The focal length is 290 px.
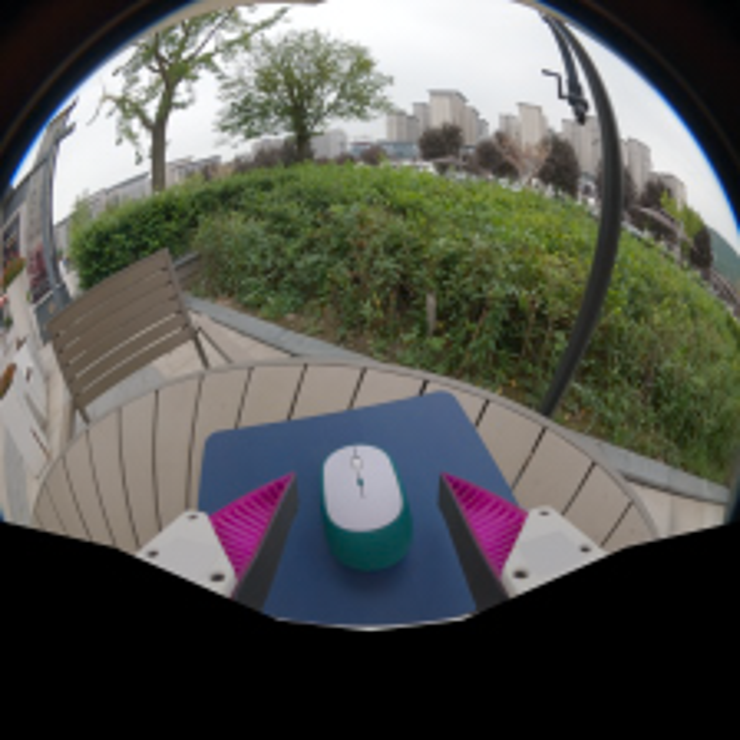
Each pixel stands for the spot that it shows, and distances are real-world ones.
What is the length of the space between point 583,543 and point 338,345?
5.258 feet

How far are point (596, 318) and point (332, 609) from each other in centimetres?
65.2

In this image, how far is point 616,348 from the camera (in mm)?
954

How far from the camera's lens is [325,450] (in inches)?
9.52

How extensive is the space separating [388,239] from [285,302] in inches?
31.94

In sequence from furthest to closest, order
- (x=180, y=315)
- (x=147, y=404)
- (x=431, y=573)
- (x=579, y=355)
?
1. (x=180, y=315)
2. (x=579, y=355)
3. (x=147, y=404)
4. (x=431, y=573)

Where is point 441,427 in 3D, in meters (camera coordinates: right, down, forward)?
(0.065, 0.054, 0.258)

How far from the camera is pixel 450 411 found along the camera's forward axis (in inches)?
10.74

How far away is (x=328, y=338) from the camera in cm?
167.6

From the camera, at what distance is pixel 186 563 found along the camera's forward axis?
0.200 ft

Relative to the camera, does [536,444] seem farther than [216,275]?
No

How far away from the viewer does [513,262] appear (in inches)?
41.86

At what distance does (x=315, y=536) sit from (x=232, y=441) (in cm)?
12.4

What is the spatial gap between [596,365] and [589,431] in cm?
31.6

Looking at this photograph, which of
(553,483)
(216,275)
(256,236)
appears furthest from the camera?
(216,275)

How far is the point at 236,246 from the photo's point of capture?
72.46 inches

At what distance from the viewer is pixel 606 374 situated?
3.343 feet

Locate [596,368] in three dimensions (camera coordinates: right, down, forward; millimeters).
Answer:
(1056, -3, 1042)

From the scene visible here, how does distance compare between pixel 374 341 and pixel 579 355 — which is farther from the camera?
pixel 374 341

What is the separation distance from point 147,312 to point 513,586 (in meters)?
0.869

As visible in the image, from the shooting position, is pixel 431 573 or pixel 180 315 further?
pixel 180 315

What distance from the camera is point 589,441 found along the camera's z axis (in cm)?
103.7

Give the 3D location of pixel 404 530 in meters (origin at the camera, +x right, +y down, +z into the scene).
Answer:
(0.022, 0.102, 0.163)
